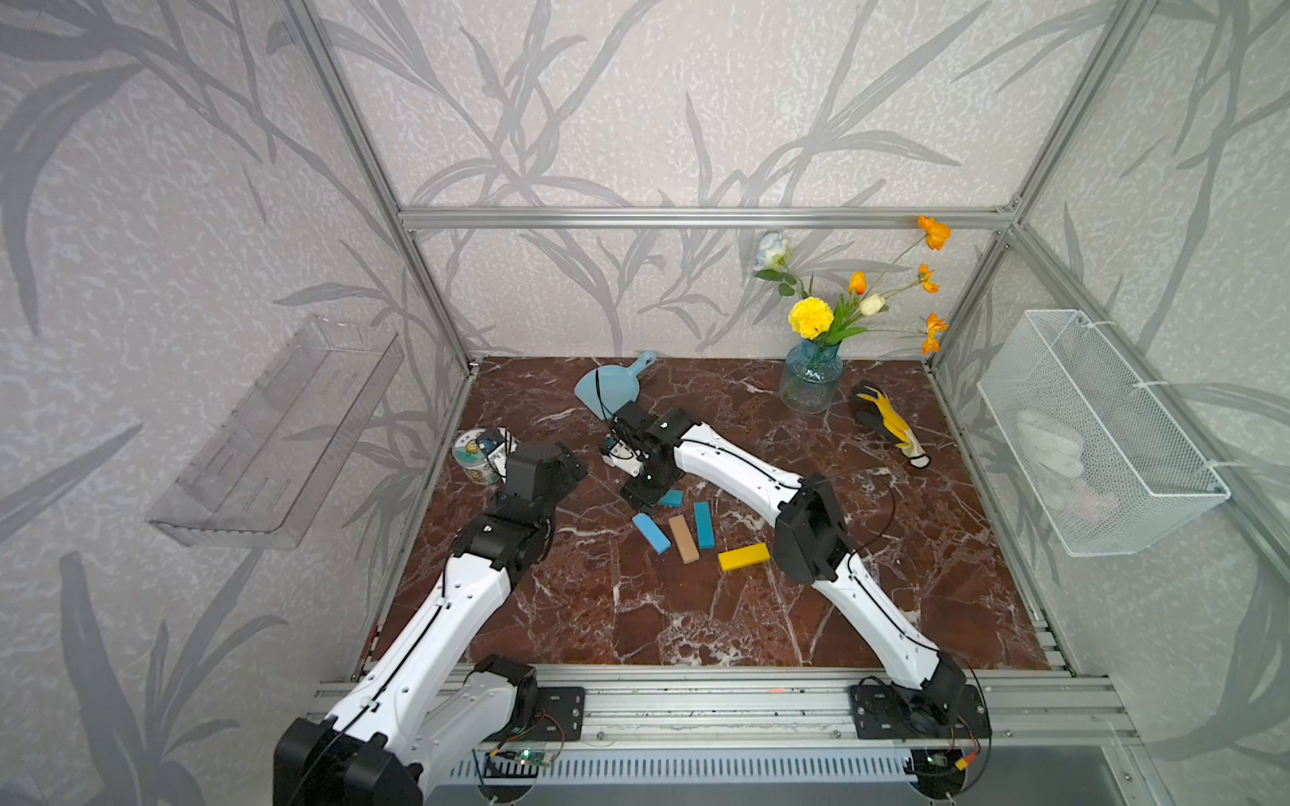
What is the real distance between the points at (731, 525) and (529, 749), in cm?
47.9
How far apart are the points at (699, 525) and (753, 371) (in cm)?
44.1
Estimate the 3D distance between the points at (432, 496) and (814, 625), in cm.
77.4
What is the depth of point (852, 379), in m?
1.204
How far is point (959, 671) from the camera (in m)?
0.668
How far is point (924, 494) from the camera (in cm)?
100.3
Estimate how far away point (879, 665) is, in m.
0.684
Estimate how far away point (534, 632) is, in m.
0.831
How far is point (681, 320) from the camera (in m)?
1.189
